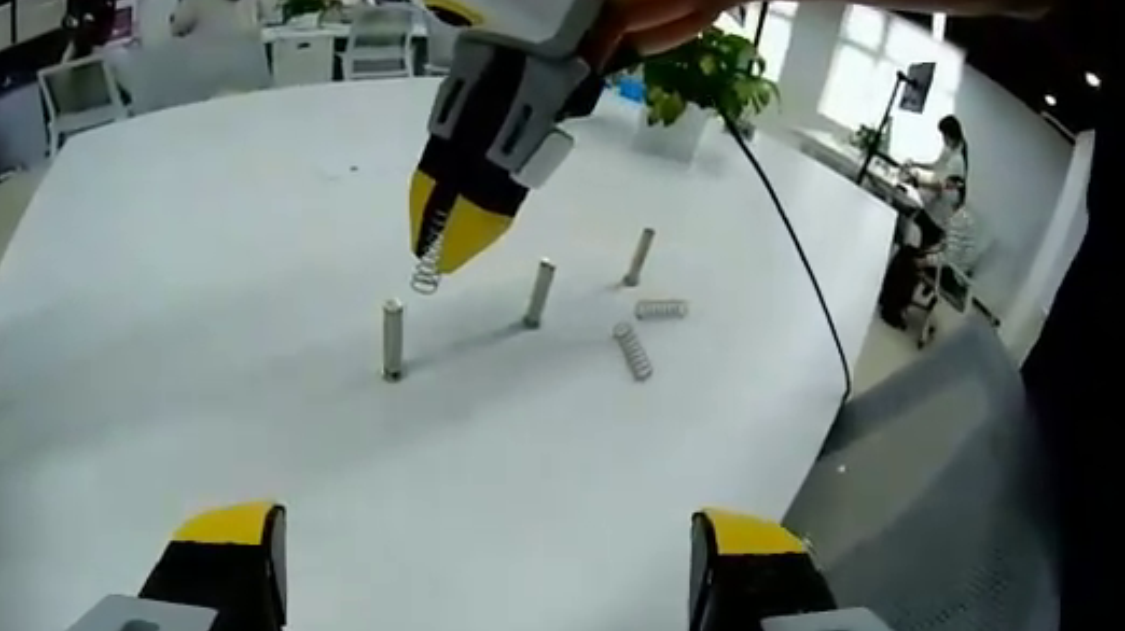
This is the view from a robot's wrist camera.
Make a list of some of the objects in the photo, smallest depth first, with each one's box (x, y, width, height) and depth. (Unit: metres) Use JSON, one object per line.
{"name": "metal pin", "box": [384, 299, 19, 82], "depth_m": 0.257}
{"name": "metal pin", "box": [524, 258, 32, 71], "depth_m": 0.349}
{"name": "green potted plant", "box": [638, 28, 142, 134], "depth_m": 0.707}
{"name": "office chair", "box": [123, 34, 151, 82], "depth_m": 0.915}
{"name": "office chair", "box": [425, 15, 34, 60], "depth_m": 2.001}
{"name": "office chair", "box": [343, 4, 73, 76], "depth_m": 2.601}

